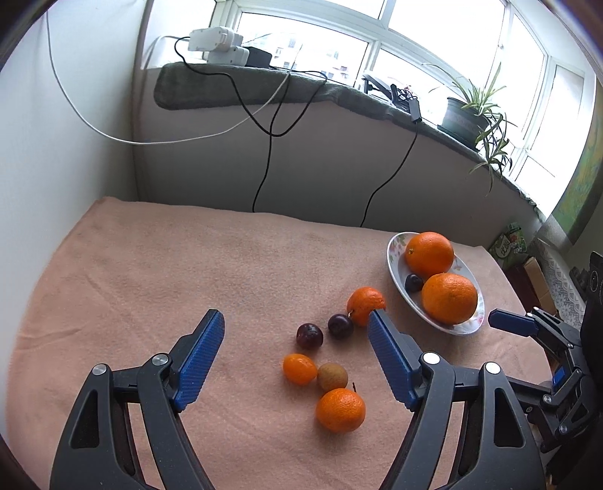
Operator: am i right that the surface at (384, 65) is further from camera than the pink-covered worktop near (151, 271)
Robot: yes
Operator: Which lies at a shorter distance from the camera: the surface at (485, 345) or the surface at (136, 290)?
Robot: the surface at (136, 290)
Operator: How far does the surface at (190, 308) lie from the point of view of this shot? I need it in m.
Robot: 0.193 m
